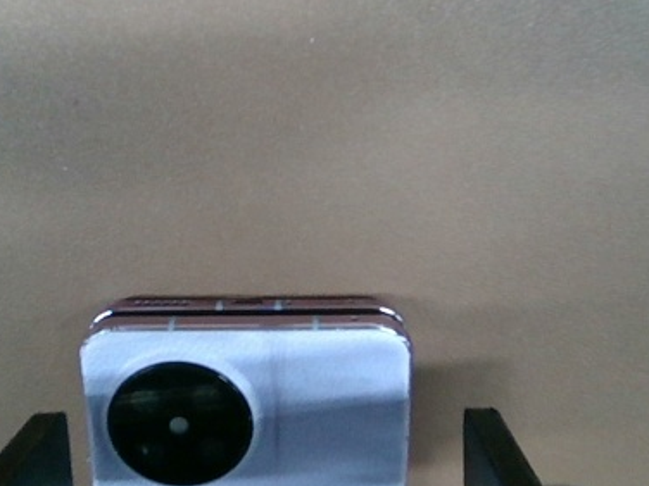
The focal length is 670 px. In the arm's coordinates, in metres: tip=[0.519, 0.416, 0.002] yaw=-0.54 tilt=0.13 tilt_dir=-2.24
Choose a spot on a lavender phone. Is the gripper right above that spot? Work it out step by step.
Lavender phone: pixel (247, 452)
Where the gripper would land: (267, 421)
Offset right in the picture ≈ -0.003 m
Offset up in the picture ≈ 0.003 m
Picture right, in the arm's axes = (cos(yaw), sin(yaw)) = (cos(-0.54), sin(-0.54)) = (0.858, -0.514)
Picture up, in the arm's axes = (-sin(yaw), cos(yaw)) = (0.514, 0.858)
Move = offset right × picture right + offset up × picture up = -0.003 × (0.858, -0.514) + 0.003 × (0.514, 0.858) = (-0.001, 0.004) m
New position = tip + move = (0.519, 0.416) + (-0.001, 0.004) = (0.518, 0.420) m
Distance to move = √((-0.001)² + 0.004²) = 0.004 m
Lined up (within 0.02 m)? 0.004 < 0.02, so yes
